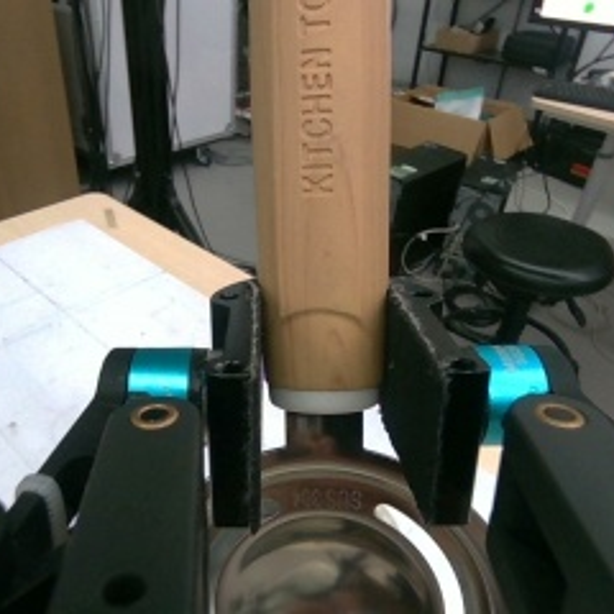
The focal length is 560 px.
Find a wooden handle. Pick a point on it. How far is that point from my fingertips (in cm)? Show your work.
Where the fingertips would meet: at (306, 338), depth ≈ 11.2 cm
Wooden handle: at (318, 39), depth ≈ 8.9 cm
Forward = object depth - fingertip depth = 8.9 - 11.2 = -2.3 cm
Right of the fingertips ≈ 0.0 cm
Down from the fingertips ≈ -4.9 cm
Straight-line distance = sqrt(forward^2 + right^2 + down^2) = sqrt((-2.3)^2 + 0.0^2 + (-4.9)^2) = 5.4 cm
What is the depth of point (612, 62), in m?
2.460
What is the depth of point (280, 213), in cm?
9.7
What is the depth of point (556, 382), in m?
0.080
